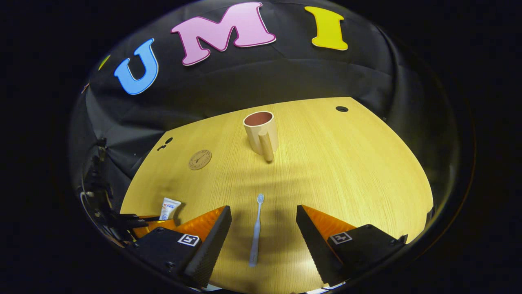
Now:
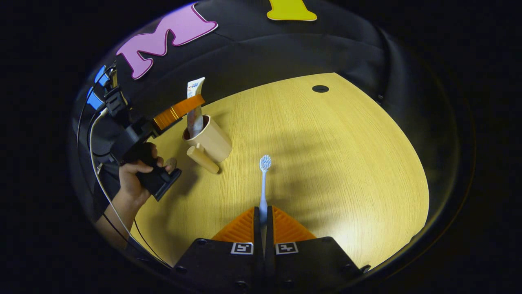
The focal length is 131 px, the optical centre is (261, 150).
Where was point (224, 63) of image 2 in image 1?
[271, 75]
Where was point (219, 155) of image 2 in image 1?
[273, 147]
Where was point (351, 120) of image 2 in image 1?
[366, 132]
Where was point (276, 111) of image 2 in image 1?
[312, 122]
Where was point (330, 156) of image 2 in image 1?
[357, 153]
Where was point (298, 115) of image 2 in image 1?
[329, 126]
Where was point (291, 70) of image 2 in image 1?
[319, 92]
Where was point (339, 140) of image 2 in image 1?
[361, 144]
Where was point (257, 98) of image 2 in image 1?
[292, 110]
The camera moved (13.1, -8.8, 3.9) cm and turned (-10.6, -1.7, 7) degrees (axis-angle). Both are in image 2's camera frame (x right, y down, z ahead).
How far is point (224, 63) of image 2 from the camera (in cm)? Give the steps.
In image 1: (271, 75)
Lens distortion: too large to triangulate
Estimated depth ≈ 33.6 cm
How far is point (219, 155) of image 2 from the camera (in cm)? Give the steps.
In image 1: (273, 147)
Lens distortion: small
Without the rotation = (273, 147) rotated by (10.6, 1.7, -7) degrees = (275, 121)
Parallax in x = 275 − 219 = 56 px
Pixels from centre = 275 − 261 = 14 px
Depth = (focal length × move right − pixels from centre × move ahead) / parallax = (131 × 13.1 − 14 × 3.9) / 56 = (1716.1 − 54.6) / 56 = 1661.5 / 56 = 29.7 cm
